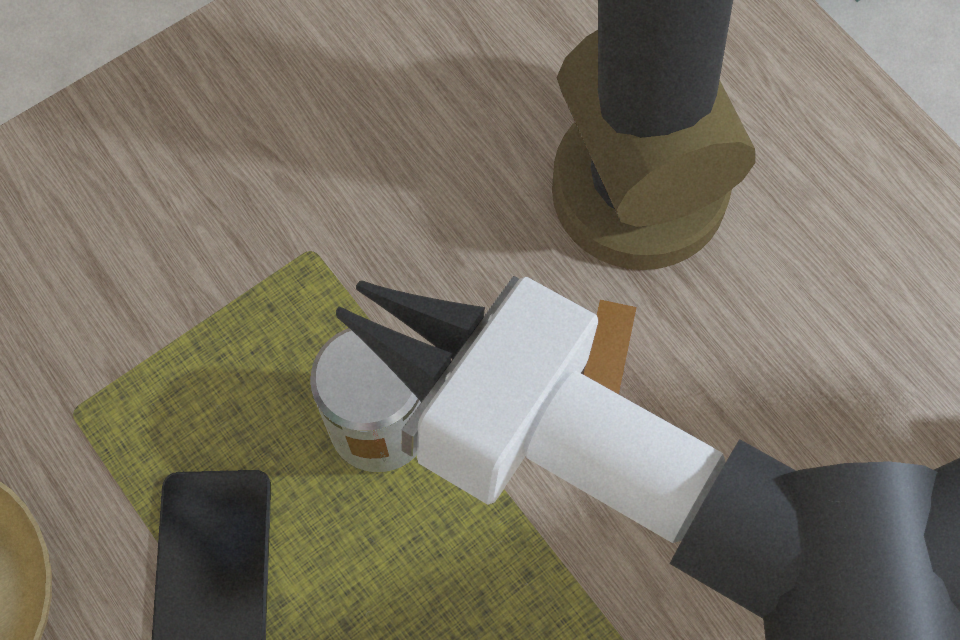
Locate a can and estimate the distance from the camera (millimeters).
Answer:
[361, 403], 853 millimeters

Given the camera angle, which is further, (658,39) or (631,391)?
(631,391)

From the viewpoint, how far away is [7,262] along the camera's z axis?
3.331 ft

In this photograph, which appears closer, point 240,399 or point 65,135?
point 240,399

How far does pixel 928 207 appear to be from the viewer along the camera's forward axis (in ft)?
3.357

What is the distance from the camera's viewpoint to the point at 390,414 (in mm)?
850

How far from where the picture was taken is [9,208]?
3.388 ft

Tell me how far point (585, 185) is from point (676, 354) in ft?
0.475

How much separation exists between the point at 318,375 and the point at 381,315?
14.4cm

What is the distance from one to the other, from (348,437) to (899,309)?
1.411 feet

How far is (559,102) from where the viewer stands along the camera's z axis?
1062mm

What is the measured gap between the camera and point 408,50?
108.3 centimetres

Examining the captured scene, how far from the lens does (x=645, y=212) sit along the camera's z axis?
924 mm

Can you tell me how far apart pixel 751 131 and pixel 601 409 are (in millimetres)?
564

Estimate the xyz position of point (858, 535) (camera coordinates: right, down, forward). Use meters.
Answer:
(0.145, 0.083, 0.504)

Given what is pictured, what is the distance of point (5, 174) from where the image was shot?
104.4 centimetres

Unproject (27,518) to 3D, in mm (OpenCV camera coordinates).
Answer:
(-308, 135, 894)
